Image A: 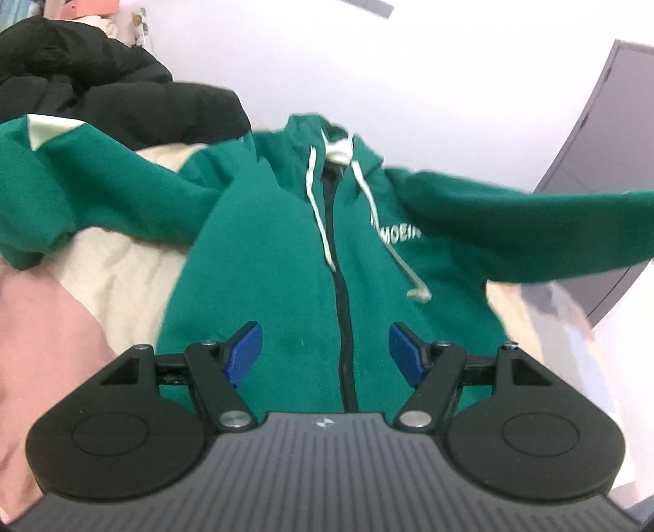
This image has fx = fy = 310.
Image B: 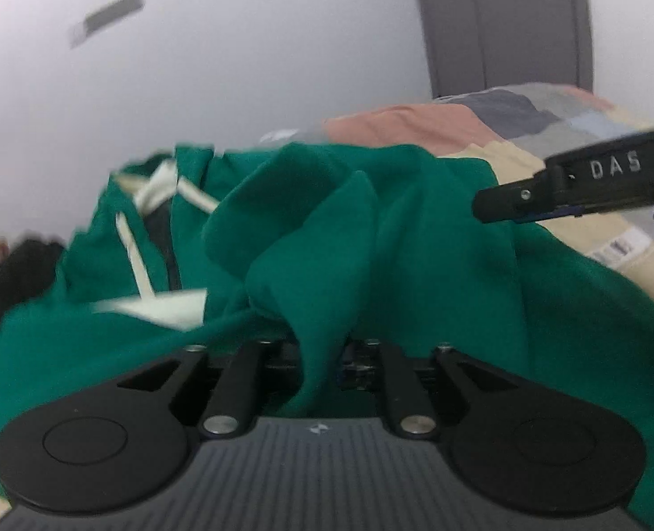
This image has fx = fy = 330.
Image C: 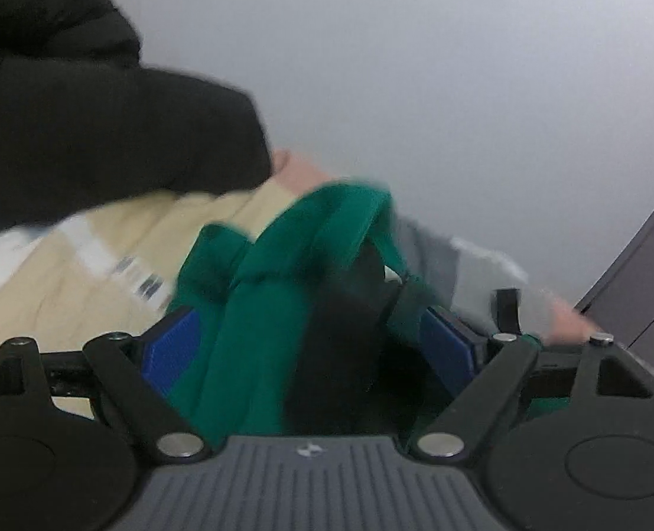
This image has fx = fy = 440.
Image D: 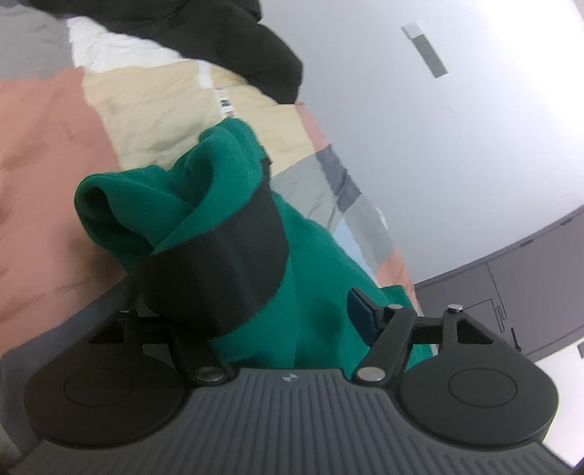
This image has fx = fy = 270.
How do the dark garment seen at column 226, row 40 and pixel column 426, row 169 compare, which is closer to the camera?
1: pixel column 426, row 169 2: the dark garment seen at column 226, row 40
2
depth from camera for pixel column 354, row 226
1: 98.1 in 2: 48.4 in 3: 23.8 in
3
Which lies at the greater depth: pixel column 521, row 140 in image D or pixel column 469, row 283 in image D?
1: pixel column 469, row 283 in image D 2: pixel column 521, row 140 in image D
1
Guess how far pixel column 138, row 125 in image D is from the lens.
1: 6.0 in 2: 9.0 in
2
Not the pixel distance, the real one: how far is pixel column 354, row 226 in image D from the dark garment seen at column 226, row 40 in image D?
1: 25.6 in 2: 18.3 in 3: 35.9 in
2
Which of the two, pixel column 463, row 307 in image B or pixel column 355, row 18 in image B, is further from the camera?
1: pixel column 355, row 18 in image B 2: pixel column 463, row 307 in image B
1
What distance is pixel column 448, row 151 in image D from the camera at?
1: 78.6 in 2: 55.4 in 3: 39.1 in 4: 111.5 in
2
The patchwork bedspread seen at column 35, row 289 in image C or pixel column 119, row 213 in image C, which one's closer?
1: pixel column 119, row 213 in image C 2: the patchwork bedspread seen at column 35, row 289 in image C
2
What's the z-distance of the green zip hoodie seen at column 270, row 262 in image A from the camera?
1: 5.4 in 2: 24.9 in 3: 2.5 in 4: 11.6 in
4
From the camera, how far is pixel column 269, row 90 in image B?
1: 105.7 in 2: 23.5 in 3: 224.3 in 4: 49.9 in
4
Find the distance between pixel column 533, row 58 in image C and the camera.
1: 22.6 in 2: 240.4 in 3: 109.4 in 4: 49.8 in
4
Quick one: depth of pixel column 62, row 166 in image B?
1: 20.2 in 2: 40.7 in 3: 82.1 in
2
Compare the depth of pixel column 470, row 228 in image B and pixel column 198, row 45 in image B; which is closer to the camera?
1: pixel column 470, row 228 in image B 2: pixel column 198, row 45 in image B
1
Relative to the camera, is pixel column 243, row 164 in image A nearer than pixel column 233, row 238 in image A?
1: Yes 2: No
2
